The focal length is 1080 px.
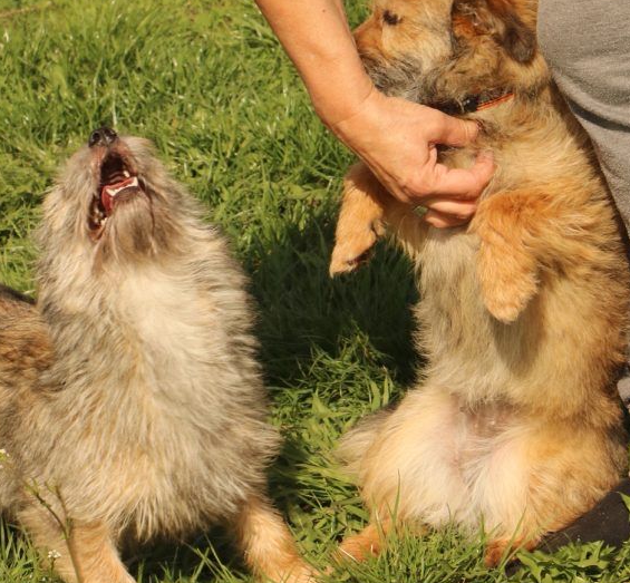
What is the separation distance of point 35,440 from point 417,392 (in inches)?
49.0

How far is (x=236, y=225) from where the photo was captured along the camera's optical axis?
423cm

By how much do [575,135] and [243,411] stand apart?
3.92 feet

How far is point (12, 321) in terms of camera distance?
3.20 meters

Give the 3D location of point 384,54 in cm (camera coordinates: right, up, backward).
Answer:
(20, 70, -320)

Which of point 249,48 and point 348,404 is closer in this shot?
point 348,404

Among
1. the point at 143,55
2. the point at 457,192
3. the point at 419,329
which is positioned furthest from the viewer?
the point at 143,55

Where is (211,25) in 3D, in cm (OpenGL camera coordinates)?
(-50, 128, -519)

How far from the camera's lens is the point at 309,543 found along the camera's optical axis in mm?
3287

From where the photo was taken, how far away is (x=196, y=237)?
2852 millimetres

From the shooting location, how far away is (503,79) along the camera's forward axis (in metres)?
3.03

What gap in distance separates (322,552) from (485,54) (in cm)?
154

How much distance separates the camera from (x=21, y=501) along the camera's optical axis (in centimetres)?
296

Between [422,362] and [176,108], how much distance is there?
164cm

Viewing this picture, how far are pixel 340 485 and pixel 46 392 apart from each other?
3.38 feet

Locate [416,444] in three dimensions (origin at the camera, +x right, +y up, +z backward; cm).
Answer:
(32, -48, -336)

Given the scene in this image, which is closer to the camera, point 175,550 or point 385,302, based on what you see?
point 175,550

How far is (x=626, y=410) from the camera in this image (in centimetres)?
349

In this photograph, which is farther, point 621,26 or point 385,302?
point 385,302

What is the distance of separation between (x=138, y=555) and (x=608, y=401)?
1.46 meters

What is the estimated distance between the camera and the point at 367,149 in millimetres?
2877

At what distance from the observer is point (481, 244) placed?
9.65ft

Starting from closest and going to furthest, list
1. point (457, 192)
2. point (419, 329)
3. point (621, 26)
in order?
1. point (621, 26)
2. point (457, 192)
3. point (419, 329)
